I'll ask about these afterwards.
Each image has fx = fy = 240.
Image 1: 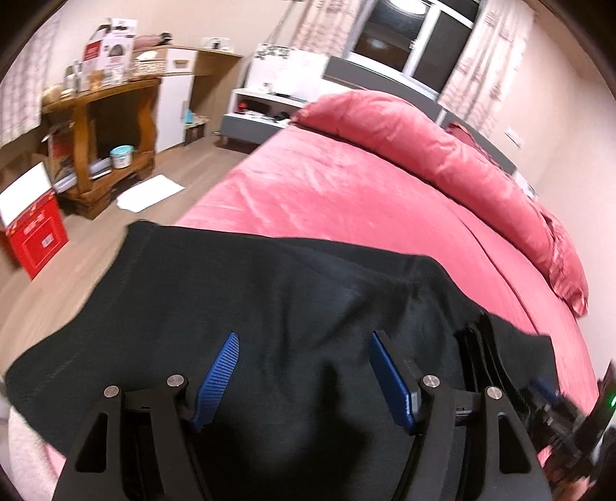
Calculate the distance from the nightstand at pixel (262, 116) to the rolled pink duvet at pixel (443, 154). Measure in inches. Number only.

52.5

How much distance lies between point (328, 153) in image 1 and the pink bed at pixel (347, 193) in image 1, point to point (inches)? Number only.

7.7

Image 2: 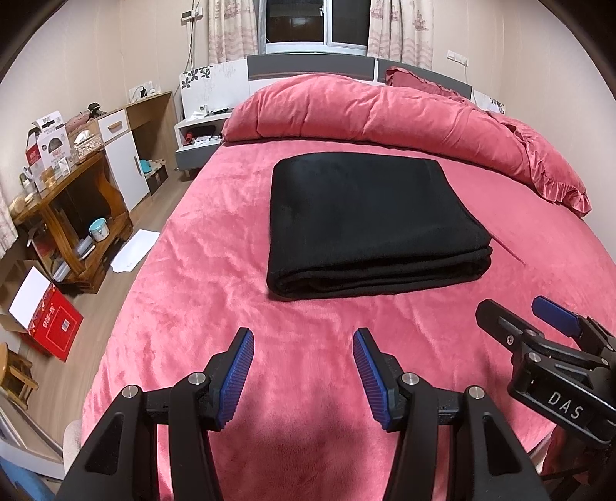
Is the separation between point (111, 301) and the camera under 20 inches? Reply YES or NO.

NO

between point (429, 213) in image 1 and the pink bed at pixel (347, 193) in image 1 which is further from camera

point (429, 213) in image 1

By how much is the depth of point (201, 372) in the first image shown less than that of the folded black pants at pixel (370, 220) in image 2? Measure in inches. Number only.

7.2

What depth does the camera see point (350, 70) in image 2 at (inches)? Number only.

50.6

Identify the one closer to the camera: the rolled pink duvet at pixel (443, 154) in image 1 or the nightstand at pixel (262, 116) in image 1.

rolled pink duvet

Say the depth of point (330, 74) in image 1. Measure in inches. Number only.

50.7

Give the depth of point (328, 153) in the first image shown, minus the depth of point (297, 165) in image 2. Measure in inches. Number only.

6.8

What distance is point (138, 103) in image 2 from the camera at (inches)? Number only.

41.0

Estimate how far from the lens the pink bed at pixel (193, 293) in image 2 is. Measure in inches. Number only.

10.7

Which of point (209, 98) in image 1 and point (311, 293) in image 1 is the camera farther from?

point (209, 98) in image 1

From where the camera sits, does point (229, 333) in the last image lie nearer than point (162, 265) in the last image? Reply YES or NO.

YES

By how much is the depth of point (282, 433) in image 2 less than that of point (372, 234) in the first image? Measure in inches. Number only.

5.4

